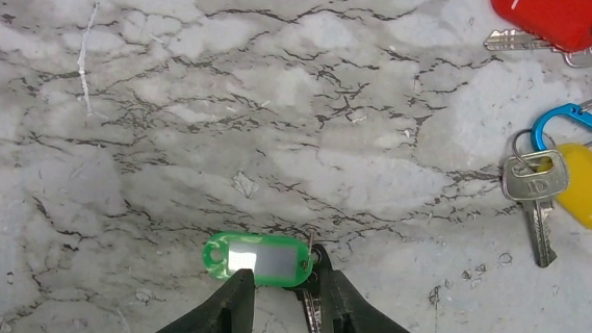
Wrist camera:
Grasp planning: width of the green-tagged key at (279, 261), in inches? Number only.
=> 0.8
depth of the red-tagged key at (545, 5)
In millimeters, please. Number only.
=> 163
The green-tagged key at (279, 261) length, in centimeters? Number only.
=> 4.9
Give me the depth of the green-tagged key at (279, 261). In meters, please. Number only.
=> 0.179
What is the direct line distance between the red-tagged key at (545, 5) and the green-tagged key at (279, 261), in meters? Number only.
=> 0.151
